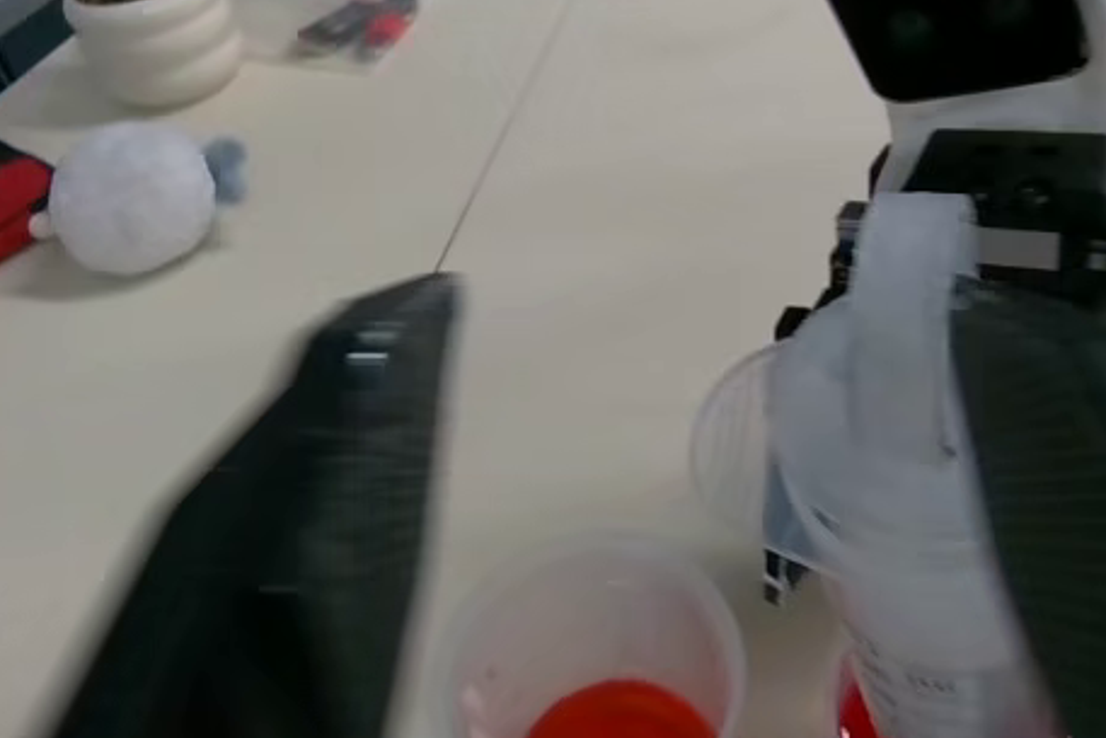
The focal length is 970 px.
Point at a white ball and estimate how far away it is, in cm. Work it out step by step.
Pixel: (131, 197)
Opposite edges: (131, 124), (131, 274)
Size in pixels = 274 - 124 = 150 px
True size: about 7.5 cm
Depth = focal length * true size / size in pixels = 970 * 7.5 / 150 = 48.5 cm
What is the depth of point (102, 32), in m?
0.587
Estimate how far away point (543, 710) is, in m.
0.274
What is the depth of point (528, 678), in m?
0.268
